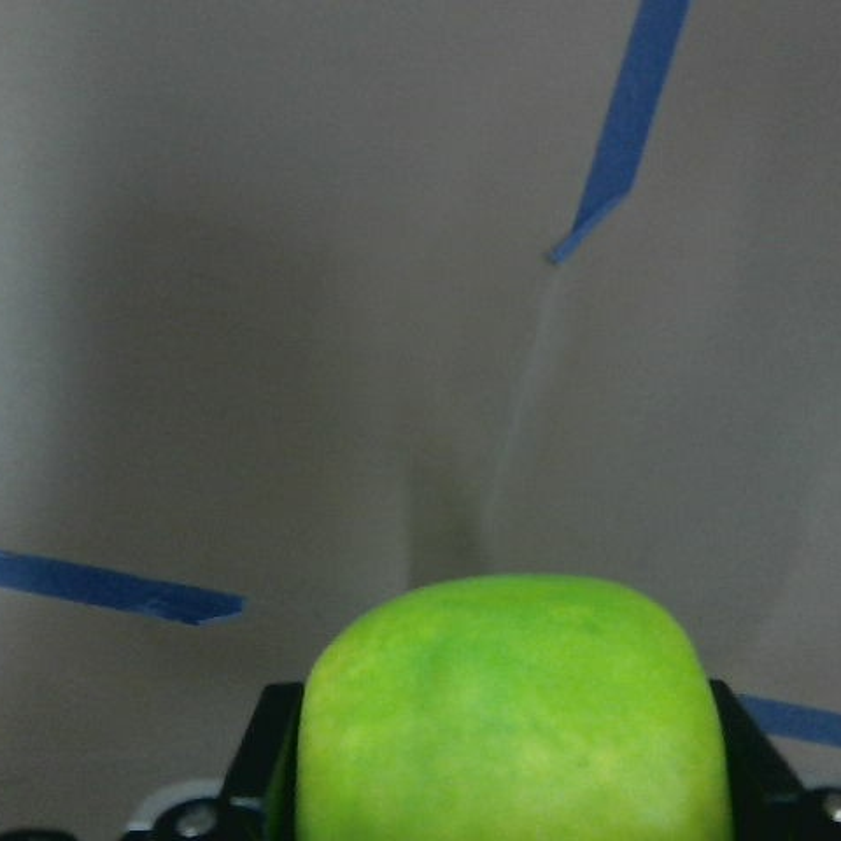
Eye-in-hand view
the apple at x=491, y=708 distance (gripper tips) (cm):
3.2
